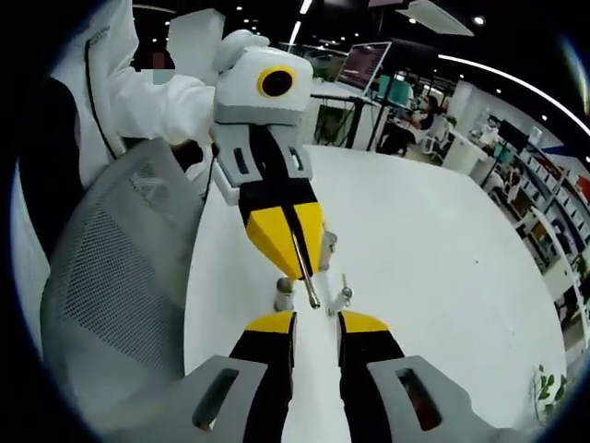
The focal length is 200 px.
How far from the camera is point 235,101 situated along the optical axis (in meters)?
0.113

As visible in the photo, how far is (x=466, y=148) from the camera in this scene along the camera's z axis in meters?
2.169

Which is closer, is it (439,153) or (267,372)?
(267,372)

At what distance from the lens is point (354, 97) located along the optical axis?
52.5 centimetres

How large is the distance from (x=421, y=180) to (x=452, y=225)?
0.687 feet

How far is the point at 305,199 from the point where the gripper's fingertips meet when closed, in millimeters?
81

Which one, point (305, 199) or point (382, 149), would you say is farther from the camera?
point (382, 149)

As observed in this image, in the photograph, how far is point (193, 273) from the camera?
240 millimetres

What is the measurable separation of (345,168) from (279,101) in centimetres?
40.5

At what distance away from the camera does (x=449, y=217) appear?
17.37 inches

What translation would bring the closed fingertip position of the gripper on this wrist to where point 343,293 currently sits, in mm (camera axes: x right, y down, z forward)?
(33, 7, 65)

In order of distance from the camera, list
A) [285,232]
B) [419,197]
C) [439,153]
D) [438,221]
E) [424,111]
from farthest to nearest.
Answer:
1. [439,153]
2. [424,111]
3. [419,197]
4. [438,221]
5. [285,232]

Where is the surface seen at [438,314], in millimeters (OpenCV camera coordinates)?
(213, 143, 241)

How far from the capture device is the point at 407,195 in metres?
0.472

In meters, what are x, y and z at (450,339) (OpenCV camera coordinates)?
(0.227, 0.180, 0.208)

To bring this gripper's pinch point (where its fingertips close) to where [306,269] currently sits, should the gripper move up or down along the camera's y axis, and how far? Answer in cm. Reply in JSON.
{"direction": "up", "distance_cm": 3.5}

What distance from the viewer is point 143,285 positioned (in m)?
0.179

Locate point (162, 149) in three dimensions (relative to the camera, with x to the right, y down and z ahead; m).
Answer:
(-0.237, -0.125, 0.239)

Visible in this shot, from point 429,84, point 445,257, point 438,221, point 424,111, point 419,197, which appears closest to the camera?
point 445,257

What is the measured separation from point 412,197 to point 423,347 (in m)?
0.381

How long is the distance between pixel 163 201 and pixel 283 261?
25.8 cm

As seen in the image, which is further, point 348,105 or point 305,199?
point 348,105

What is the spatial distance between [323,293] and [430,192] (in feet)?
1.599

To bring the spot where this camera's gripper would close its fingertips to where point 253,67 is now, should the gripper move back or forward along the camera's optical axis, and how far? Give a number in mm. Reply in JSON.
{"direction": "back", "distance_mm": 29}

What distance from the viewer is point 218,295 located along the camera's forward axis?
227 millimetres

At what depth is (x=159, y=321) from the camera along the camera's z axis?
0.183 metres

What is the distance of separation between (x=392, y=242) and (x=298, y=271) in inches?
10.99
